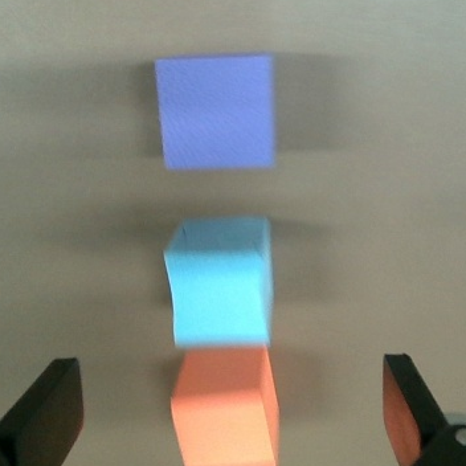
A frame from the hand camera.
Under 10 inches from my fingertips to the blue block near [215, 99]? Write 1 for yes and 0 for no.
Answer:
1
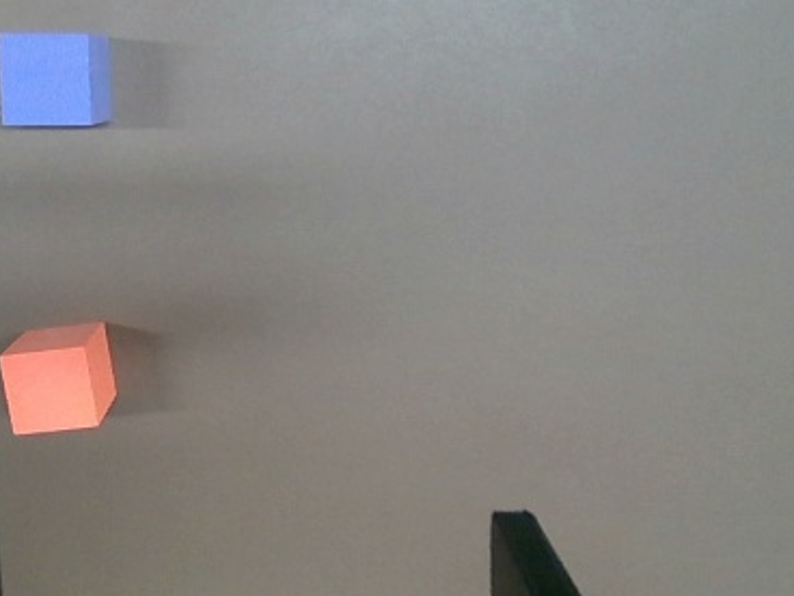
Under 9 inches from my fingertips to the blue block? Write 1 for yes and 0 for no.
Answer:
0
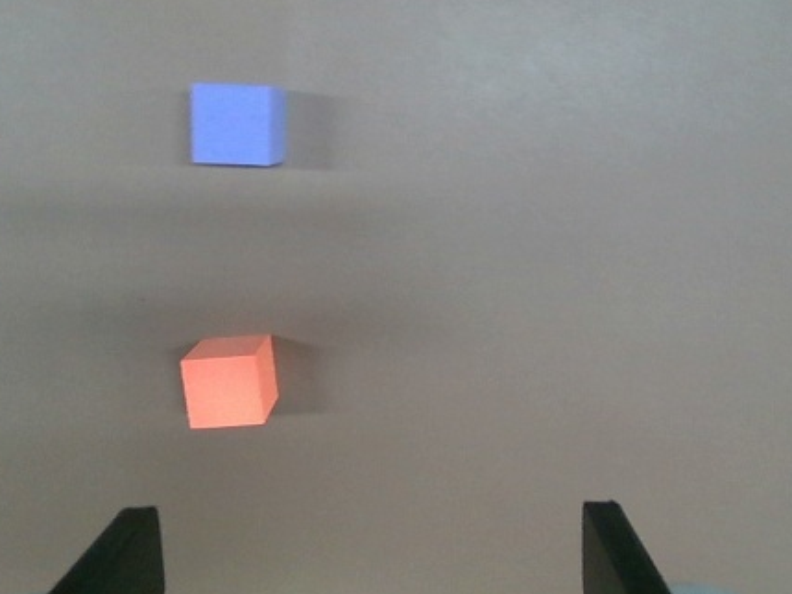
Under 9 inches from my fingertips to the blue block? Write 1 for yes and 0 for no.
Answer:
0
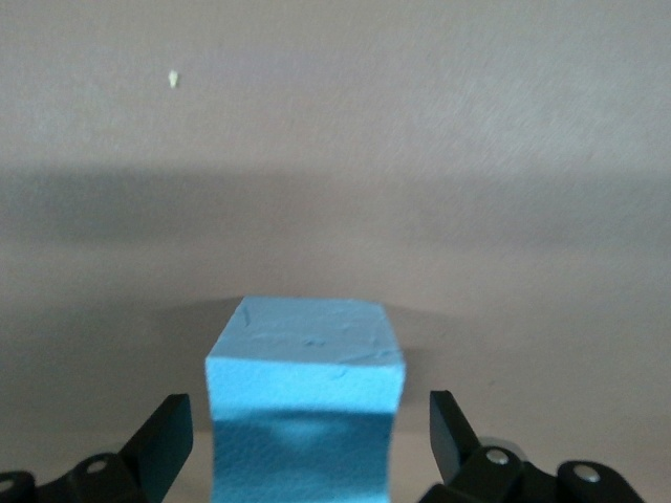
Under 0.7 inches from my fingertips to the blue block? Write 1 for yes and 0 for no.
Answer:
0
